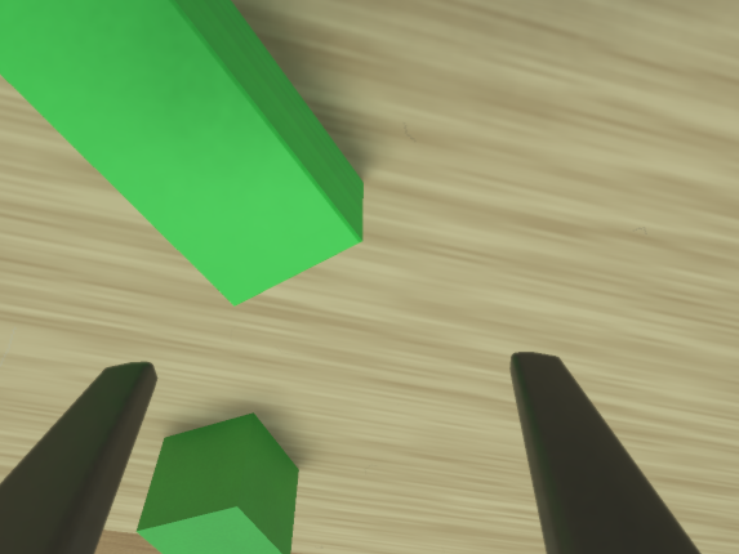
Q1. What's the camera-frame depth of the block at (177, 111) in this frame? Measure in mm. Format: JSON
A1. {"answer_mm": 113}

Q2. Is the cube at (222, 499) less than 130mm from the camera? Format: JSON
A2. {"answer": false}

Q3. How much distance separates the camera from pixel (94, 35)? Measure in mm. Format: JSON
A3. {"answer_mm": 104}

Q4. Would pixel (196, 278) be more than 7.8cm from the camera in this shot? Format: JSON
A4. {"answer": true}

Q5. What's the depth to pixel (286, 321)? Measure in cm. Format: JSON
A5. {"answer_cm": 17.6}

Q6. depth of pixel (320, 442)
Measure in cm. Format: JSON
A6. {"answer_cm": 20.9}

